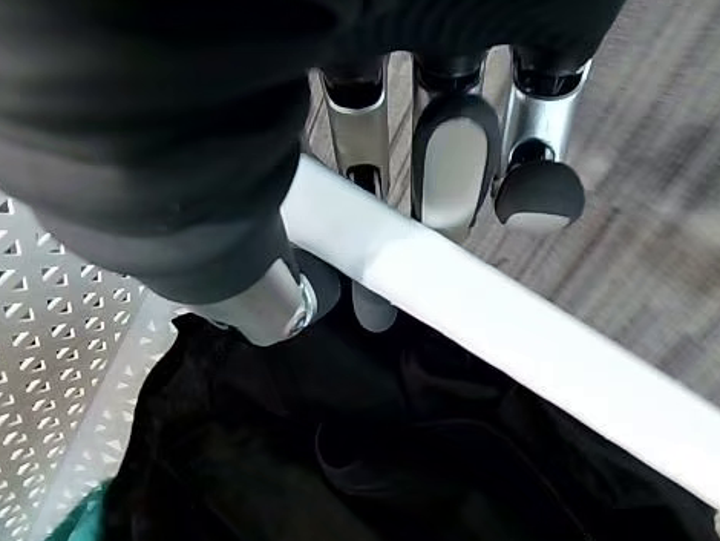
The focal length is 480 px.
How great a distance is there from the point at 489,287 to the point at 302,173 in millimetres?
50

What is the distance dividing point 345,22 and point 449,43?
0.92 inches

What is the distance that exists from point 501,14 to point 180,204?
0.05m

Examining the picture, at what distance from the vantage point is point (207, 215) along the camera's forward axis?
6.3 centimetres

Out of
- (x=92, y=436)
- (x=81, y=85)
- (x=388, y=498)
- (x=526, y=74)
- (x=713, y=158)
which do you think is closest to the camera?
(x=81, y=85)

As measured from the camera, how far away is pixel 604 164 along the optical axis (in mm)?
699

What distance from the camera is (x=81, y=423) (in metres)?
0.28

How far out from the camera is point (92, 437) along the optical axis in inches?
11.00

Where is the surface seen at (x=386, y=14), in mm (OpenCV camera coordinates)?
(4, -33, 67)

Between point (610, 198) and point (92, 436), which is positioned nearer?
point (92, 436)

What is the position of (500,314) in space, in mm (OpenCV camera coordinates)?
(32, 10, 108)

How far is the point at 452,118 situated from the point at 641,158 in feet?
2.24

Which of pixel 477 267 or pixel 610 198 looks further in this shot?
pixel 610 198

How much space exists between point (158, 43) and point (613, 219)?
0.75 meters

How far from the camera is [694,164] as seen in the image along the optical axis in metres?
0.62

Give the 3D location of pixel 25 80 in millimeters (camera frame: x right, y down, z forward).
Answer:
(-30, -17, 46)

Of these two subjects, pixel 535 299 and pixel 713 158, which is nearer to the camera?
pixel 535 299

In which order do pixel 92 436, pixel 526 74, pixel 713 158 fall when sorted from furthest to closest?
pixel 713 158, pixel 92 436, pixel 526 74

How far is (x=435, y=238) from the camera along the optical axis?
0.11 metres

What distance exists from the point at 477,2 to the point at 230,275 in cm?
5.3

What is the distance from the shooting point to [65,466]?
0.911 ft

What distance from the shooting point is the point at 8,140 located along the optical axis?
52 mm

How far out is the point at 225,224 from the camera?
67 millimetres
